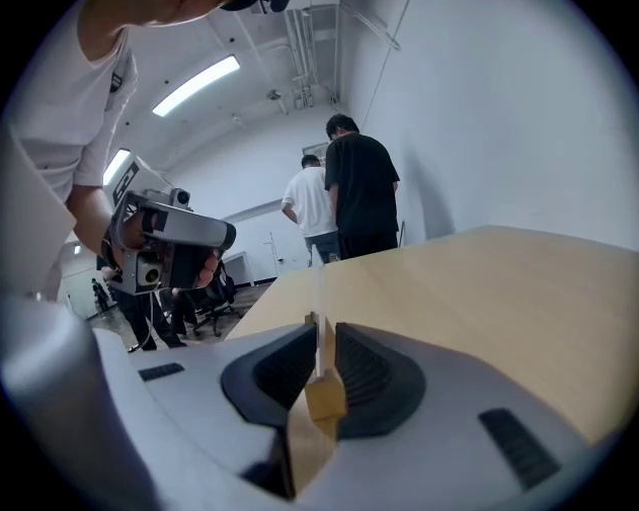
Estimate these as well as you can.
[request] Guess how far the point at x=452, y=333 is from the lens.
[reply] The point at x=452, y=333 sits about 0.139 m away.
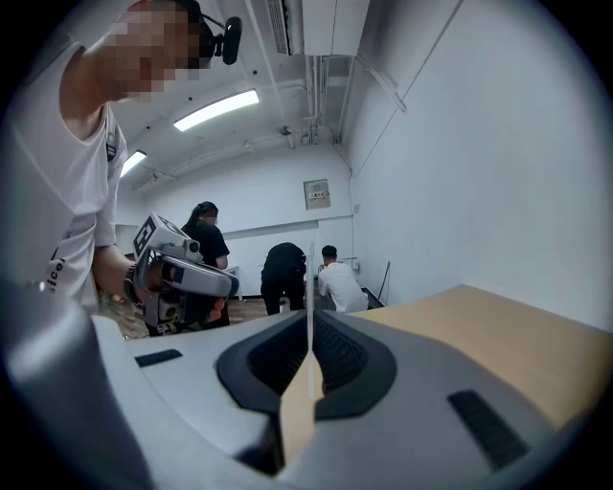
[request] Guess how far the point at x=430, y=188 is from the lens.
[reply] The point at x=430, y=188 sits about 0.744 m away.
